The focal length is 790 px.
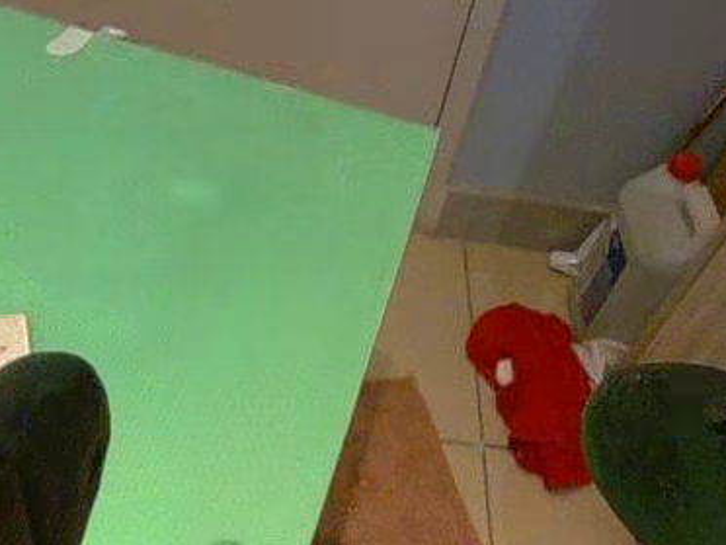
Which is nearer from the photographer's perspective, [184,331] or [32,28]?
[184,331]

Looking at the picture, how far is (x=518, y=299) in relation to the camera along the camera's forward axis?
3.607 feet

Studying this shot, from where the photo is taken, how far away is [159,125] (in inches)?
17.79

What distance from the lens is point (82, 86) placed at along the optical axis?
46.8cm

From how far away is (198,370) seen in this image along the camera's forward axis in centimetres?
33.0

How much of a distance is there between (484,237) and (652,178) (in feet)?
0.815

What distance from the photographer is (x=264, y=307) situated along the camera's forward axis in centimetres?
36.5

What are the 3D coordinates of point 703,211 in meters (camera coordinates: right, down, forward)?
(0.372, -0.064, 0.917)

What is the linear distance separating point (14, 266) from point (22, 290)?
0.051 ft

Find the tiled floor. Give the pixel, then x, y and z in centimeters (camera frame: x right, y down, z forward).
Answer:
(531, 538), at (18.7, 29.8, 88.3)

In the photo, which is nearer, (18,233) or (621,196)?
(18,233)

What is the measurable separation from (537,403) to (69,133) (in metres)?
0.683

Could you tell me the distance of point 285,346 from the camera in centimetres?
35.0

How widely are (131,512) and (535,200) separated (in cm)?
91.1

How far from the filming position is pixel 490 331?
40.55 inches

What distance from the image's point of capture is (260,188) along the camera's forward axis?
0.428 metres

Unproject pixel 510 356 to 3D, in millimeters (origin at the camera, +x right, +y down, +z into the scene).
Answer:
(181, 107, 1004)

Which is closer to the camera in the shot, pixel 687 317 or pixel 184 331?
pixel 184 331
